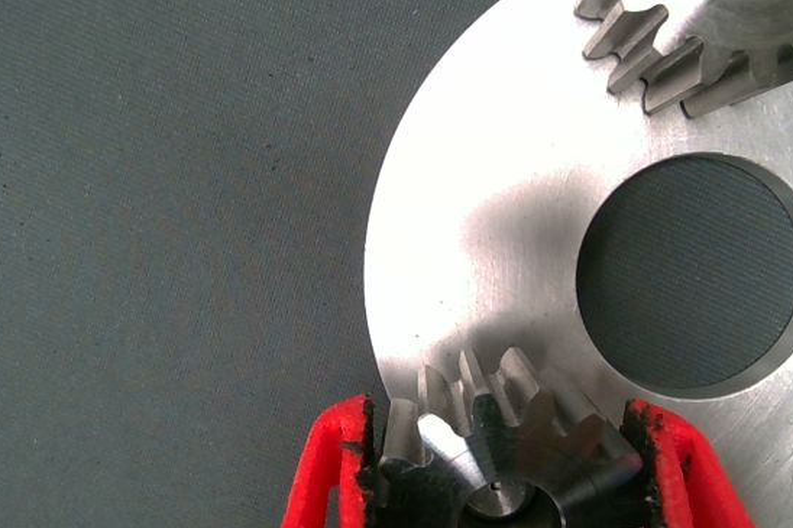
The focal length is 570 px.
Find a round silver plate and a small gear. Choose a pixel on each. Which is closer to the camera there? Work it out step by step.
Round silver plate: pixel (512, 145), depth ≈ 11.2 cm
Small gear: pixel (507, 508), depth ≈ 8.3 cm
Compare the depths: 8.3 < 11.2
Closer to the camera: small gear
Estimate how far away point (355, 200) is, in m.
0.129
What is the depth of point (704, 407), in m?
0.120
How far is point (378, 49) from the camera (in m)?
0.125
